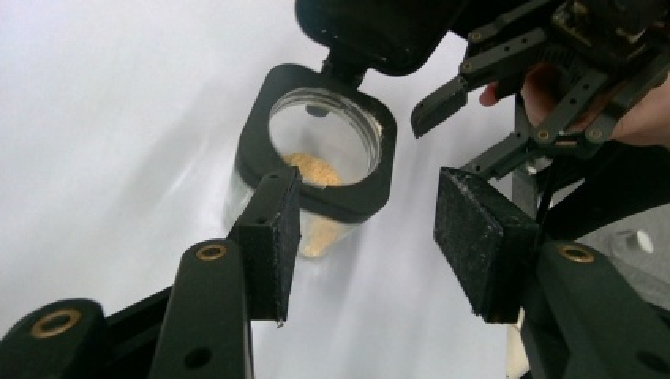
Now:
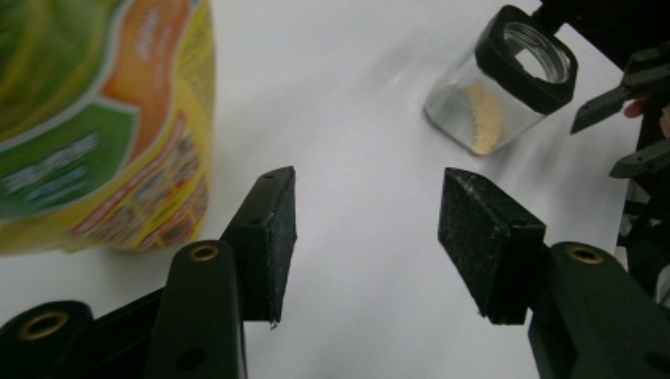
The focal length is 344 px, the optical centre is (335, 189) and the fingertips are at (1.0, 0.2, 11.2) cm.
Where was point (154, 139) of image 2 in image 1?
out of view
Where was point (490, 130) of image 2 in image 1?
[318, 234]
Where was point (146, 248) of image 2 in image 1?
out of view
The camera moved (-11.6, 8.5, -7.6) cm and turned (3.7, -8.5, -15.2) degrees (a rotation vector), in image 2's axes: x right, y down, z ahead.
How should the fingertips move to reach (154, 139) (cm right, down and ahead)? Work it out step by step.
Same point in image 1: out of view, so can't triangulate
Depth ≈ 10.2 cm
Right of the camera = (x - centre x) · depth / focal length = (154 - 335) · 10.2 / 344 = -5.4 cm
Down from the camera = (y - centre y) · depth / focal length = (139 - 189) · 10.2 / 344 = -1.5 cm
Offset = (right, down, depth) - fingertips = (-5.4, -1.5, 10.2) - (1.0, 0.2, 11.2) = (-6.4, -1.7, -1.0) cm
Between the fingers? no
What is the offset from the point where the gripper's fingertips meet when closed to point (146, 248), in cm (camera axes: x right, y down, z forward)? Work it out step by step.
Same point in image 1: out of view, so can't triangulate
Depth ≈ 17.3 cm
Right of the camera = (x - centre x) · depth / focal length = (146 - 335) · 17.3 / 344 = -9.5 cm
Down from the camera = (y - centre y) · depth / focal length = (248 - 189) · 17.3 / 344 = 3.0 cm
Offset = (right, down, depth) - fingertips = (-9.5, 3.0, 17.3) - (1.0, 0.2, 11.2) = (-10.5, 2.8, 6.1) cm
Between the fingers? no
